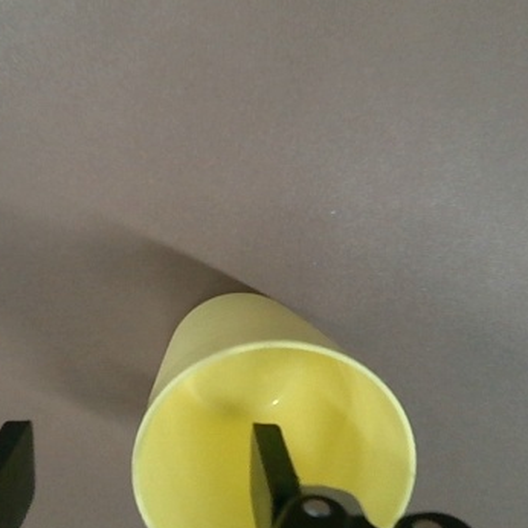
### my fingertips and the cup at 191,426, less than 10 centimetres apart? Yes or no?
yes

